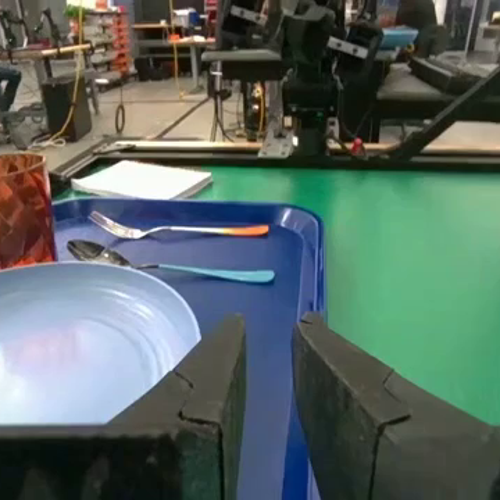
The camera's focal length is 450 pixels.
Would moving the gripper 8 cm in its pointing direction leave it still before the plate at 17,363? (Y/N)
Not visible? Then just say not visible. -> Y.
